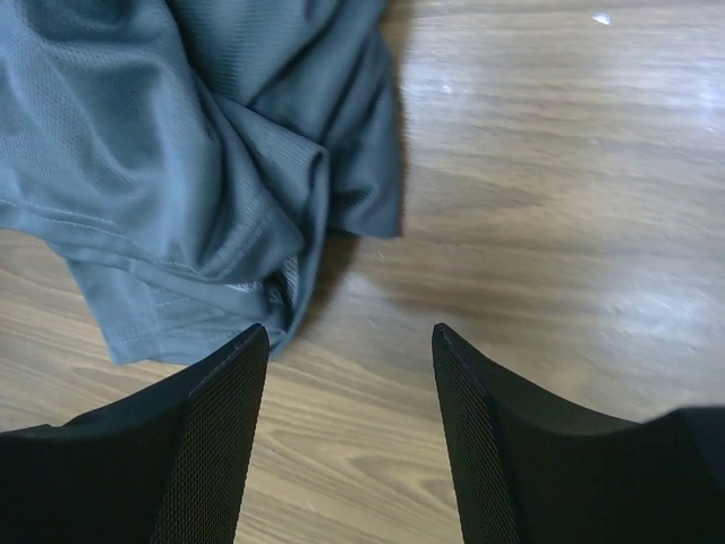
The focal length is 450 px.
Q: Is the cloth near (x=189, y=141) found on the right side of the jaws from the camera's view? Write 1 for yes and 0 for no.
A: 0
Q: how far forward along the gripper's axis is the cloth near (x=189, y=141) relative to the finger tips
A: roughly 1.2in
